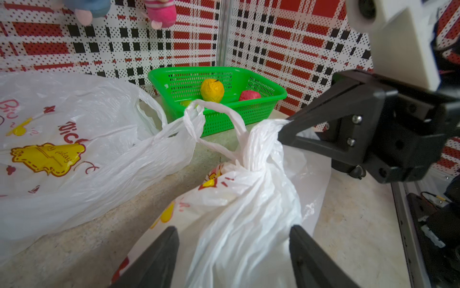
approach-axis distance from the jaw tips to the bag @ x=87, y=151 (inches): 7
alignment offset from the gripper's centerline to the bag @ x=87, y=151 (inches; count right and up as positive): (-9, -2)
